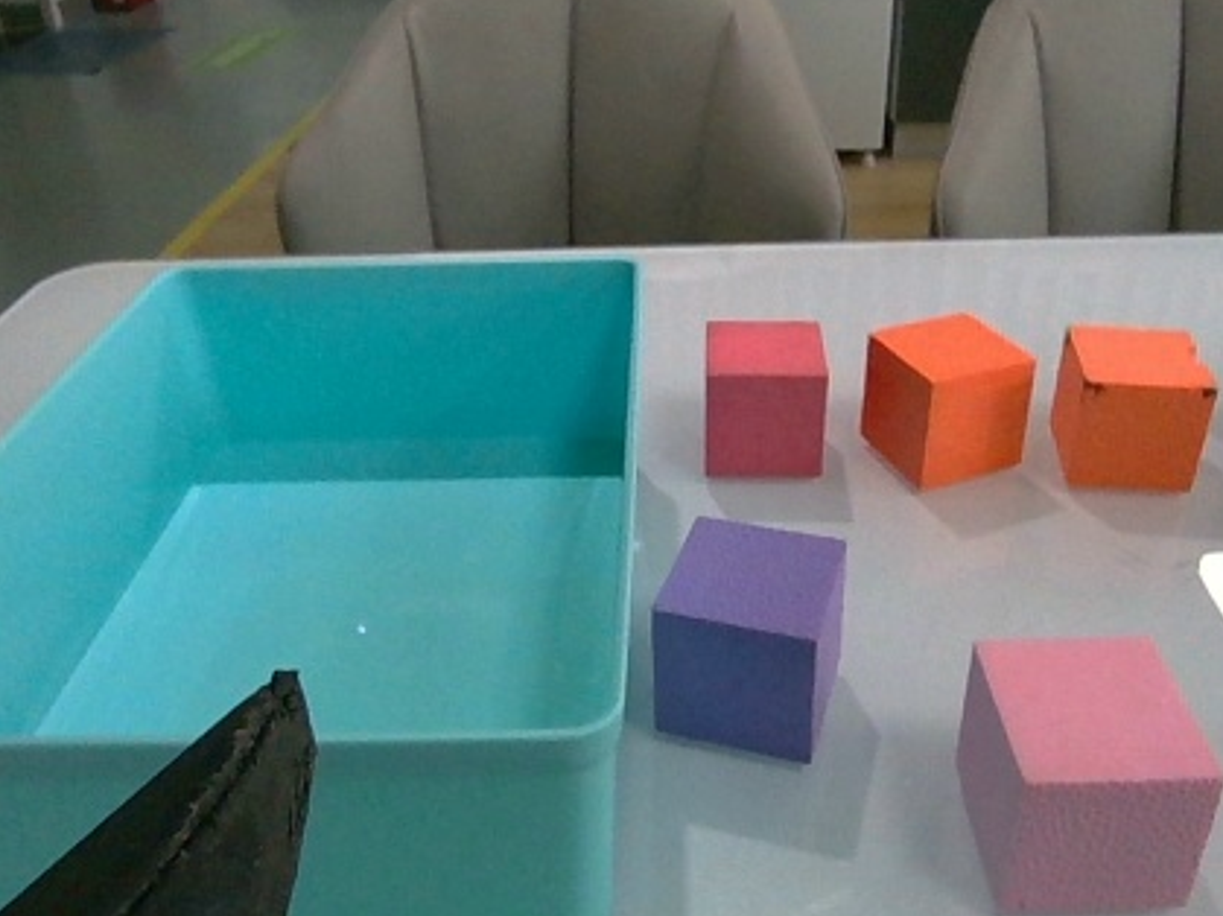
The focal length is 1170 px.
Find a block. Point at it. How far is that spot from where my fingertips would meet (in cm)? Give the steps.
Where the fingertips would meet: at (749, 664), depth ≈ 10.2 cm
Block: at (1093, 780), depth ≈ 33.5 cm
Forward = object depth - fingertip depth = 33.5 - 10.2 = 23.3 cm
Right of the fingertips ≈ 12.0 cm
Down from the fingertips ≈ 8.3 cm
Distance = √(forward² + right² + down²) = √(23.3² + 12.0² + 8.3²) = 27.5 cm
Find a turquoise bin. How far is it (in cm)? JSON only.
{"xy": [351, 476], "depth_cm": 59.7}
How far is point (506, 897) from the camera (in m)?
0.340
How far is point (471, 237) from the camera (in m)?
1.058
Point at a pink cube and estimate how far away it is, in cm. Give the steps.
Position in the image: (769, 371)
Opposite edges: (765, 477), (768, 323)
Span in the image = √((768 - 765)² + (477 - 323)²) = 154 px
Physical span ≈ 7.8 cm
Depth = focal length × physical span / span in the image = 1170 × 7.8 / 154 = 59.3 cm
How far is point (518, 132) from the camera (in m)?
1.046
